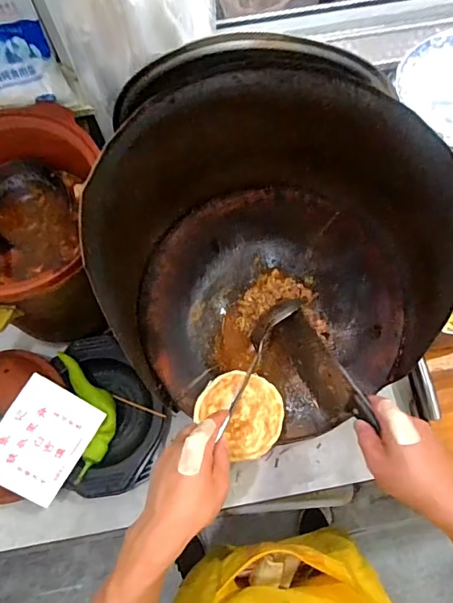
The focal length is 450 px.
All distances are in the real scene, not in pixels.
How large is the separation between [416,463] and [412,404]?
26.7 cm

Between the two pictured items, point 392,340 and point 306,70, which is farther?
point 392,340

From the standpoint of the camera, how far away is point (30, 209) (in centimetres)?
65.4

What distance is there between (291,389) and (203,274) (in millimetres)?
213

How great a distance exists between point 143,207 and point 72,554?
1.27 meters

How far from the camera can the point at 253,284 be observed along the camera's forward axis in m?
0.68

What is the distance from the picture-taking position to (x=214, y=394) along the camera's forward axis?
0.59m

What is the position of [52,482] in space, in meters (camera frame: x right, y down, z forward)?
(-0.241, 0.253, 0.600)

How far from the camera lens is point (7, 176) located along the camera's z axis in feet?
2.17

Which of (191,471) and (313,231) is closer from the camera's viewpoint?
(191,471)

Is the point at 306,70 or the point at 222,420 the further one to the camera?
the point at 306,70

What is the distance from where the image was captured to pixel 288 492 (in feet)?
2.09

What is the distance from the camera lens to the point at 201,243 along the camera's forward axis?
68.6 cm

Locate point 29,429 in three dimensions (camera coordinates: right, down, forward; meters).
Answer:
(-0.268, 0.177, 0.604)

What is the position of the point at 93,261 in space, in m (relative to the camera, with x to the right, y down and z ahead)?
(-0.177, -0.048, 0.629)

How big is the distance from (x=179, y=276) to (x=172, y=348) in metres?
0.11

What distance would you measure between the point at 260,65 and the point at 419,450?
0.45 meters

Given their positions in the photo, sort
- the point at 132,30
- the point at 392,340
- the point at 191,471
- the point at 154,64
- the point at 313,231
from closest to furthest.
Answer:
the point at 191,471, the point at 132,30, the point at 154,64, the point at 392,340, the point at 313,231

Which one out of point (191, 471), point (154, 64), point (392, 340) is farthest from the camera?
point (392, 340)

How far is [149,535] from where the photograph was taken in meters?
0.39

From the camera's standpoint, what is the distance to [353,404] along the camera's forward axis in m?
0.51

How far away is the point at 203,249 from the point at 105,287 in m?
0.15

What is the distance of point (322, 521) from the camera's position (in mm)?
1314
